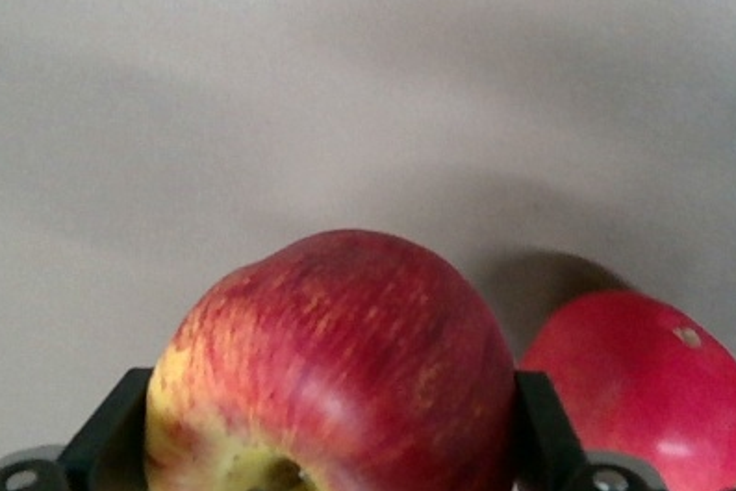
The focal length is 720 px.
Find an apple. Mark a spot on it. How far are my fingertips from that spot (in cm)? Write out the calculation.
Where the fingertips would meet: at (337, 420), depth ≈ 16.4 cm
Apple: at (332, 391), depth ≈ 11.4 cm
Ahead = object depth − fingertip depth = 11.4 − 16.4 = -5.0 cm
Right of the fingertips ≈ 0.2 cm
Down from the fingertips ≈ -2.3 cm
Total distance = √(ahead² + right² + down²) = √((-5.0)² + 0.2² + (-2.3)²) = 5.5 cm
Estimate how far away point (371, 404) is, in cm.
11.4
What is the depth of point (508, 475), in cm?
12.7
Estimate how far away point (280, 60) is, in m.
0.264
